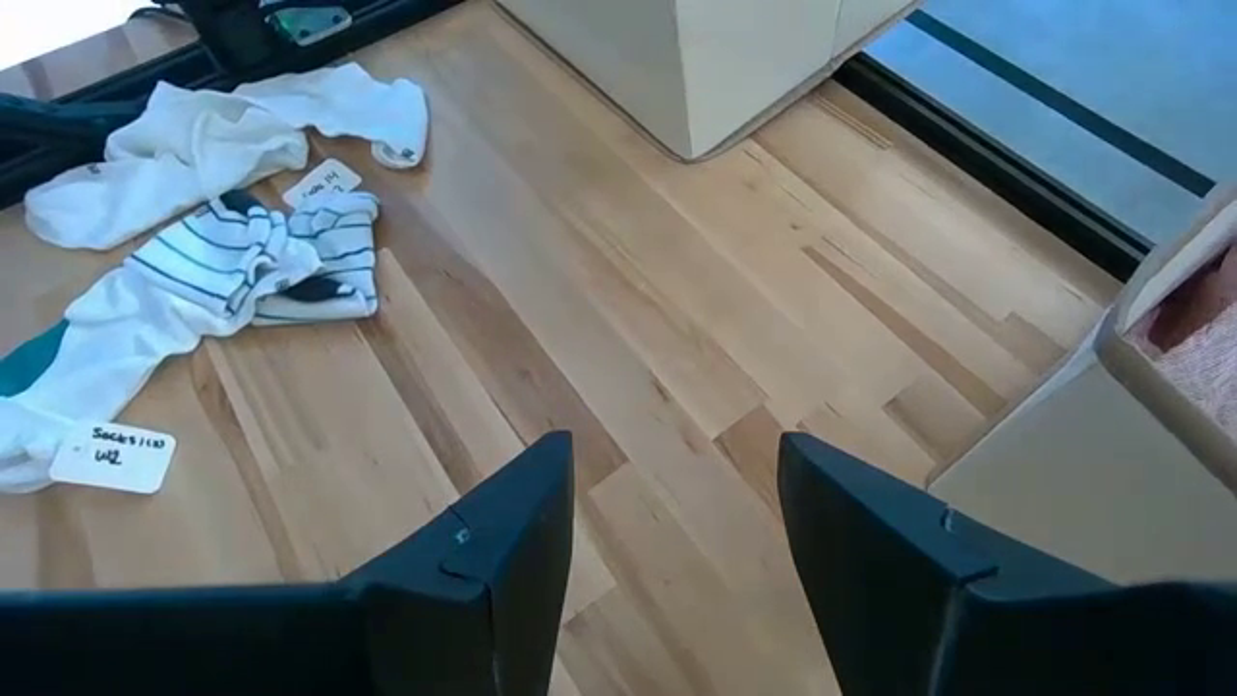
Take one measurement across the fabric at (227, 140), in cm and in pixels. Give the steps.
Real size: about 30.0 cm
Opposite edges: (27, 194), (417, 89)
Apparent size = sqrt((417 - 27)^2 + (194 - 89)^2) = 404 px
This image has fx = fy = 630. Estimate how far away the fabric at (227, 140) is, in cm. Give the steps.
Depth = focal length * real size / apparent size = 630 * 30.0 / 404 = 46.8 cm
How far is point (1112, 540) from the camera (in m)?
0.206
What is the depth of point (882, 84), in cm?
47.7
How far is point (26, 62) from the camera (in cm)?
57.7
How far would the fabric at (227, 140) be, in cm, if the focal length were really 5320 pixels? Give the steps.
Depth = focal length * real size / apparent size = 5320 * 30.0 / 404 = 395.0 cm
